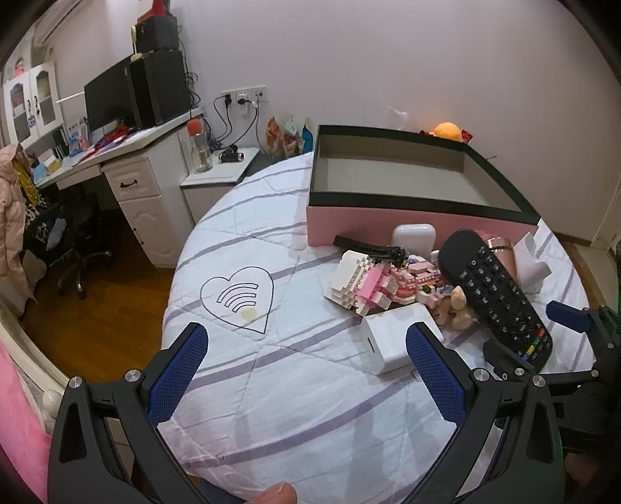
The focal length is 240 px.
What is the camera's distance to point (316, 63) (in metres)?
0.86

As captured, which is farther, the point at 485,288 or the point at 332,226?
the point at 332,226

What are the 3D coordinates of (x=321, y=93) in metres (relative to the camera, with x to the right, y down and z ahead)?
(0.083, -0.787, 0.971)

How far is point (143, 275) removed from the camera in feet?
3.90

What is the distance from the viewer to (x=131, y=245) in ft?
4.52

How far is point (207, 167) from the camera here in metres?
1.03

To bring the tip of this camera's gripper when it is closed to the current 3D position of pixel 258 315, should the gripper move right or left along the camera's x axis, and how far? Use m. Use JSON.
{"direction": "left", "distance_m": 0.035}

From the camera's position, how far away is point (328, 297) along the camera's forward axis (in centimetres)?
18.6

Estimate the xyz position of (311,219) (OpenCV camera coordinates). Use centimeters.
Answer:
(0.6, -3.2, 21.5)

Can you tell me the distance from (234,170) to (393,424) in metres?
1.09

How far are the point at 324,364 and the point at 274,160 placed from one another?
1.15 metres

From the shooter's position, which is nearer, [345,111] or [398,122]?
[398,122]

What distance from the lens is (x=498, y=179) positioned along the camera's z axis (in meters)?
0.26

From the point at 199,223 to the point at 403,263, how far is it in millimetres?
240

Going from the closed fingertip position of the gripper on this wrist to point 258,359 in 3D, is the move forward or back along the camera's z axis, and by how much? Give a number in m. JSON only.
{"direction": "forward", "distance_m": 0.022}

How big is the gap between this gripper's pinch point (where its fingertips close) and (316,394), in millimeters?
54

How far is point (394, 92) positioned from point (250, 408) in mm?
1273

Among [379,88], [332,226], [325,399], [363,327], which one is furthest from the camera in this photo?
[379,88]

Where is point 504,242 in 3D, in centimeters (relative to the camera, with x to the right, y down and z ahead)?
(18.5, -1.2, 16.5)

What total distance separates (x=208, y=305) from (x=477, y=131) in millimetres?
1471

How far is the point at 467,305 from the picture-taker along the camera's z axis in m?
0.15

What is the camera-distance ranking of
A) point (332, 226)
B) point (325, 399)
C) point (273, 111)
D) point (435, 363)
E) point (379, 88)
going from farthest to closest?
point (273, 111) > point (379, 88) > point (332, 226) > point (325, 399) > point (435, 363)

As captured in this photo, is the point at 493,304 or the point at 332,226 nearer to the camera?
the point at 493,304

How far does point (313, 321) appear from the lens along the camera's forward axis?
17.4 cm

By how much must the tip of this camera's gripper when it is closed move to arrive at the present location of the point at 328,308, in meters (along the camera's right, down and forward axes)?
(0.019, 0.006, 0.051)

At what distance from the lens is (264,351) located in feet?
0.52

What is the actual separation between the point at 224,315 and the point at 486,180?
40.6 centimetres
